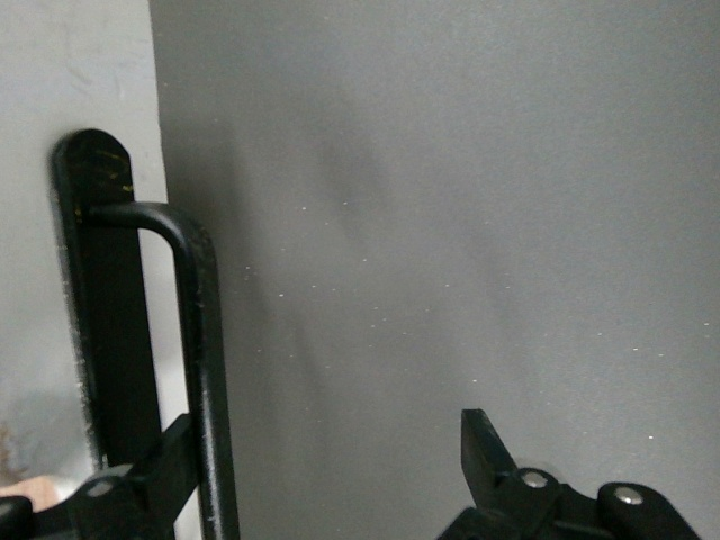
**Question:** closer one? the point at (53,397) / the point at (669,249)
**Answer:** the point at (53,397)

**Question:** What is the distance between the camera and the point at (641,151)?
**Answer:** 24.7 centimetres

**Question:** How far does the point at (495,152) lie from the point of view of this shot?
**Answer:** 25.8 centimetres

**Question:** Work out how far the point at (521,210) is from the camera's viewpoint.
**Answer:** 26.3 centimetres

